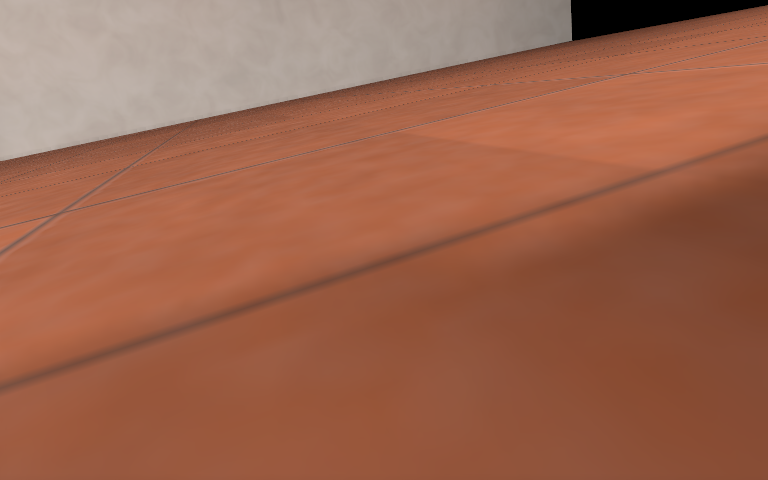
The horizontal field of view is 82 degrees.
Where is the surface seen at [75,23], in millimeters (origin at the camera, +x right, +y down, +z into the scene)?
(-3661, -2569, 5229)

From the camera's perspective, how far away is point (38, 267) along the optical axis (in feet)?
1.44

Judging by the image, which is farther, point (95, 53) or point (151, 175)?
point (95, 53)

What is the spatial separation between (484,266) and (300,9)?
262.44 inches

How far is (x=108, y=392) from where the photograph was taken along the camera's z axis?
20.6 cm

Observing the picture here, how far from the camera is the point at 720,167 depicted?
33.0 centimetres

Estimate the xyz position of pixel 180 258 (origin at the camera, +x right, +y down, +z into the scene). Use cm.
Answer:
(-17.4, 1.6, 37.6)

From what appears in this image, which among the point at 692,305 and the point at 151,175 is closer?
the point at 692,305

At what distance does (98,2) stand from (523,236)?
6.70 meters

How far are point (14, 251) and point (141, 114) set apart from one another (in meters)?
6.07

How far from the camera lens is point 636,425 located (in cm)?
13.4

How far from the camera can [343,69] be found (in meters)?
6.41

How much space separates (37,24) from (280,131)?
5639mm

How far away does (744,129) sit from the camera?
41.3 centimetres

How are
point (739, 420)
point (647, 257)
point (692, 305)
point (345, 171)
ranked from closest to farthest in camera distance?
1. point (739, 420)
2. point (692, 305)
3. point (647, 257)
4. point (345, 171)

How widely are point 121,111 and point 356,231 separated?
21.152 ft

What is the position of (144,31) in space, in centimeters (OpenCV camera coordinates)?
(-297.7, -259.2, 547.8)

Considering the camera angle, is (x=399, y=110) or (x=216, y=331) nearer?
(x=216, y=331)

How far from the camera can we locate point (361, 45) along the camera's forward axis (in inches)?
252.03

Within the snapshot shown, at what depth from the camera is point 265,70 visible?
19.891 ft

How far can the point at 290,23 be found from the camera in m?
6.01

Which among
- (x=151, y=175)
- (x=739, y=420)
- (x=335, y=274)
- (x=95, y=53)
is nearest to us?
(x=739, y=420)

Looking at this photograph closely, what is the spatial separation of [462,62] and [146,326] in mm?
7446
